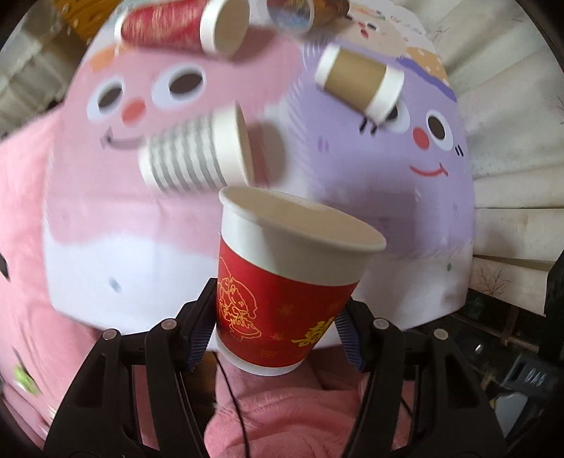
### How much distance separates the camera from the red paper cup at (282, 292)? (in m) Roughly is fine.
approx. 0.07 m

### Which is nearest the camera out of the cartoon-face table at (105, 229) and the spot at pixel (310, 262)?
the spot at pixel (310, 262)

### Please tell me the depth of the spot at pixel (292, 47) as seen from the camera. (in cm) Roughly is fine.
approx. 23 cm

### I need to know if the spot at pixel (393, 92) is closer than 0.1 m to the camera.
no

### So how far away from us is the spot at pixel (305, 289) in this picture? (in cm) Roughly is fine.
approx. 7 cm

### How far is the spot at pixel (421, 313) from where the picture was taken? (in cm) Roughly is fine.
approx. 26 cm

